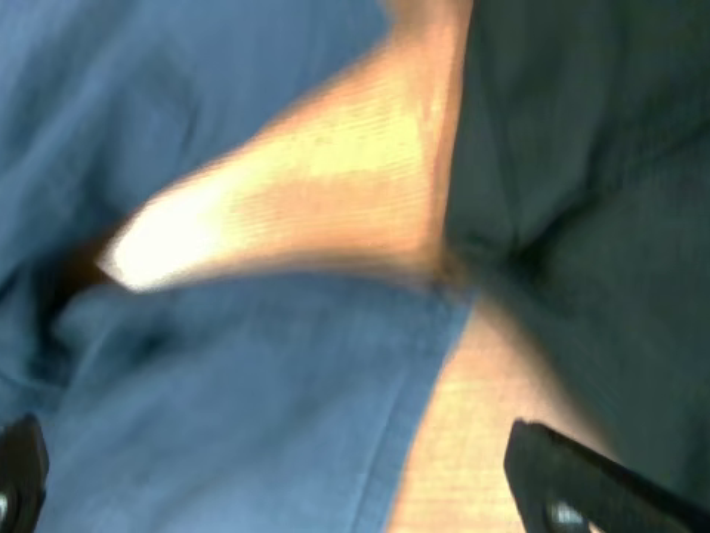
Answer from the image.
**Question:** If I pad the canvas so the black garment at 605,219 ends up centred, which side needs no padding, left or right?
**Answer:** Left.

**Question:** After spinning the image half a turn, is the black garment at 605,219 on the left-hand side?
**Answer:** Yes.

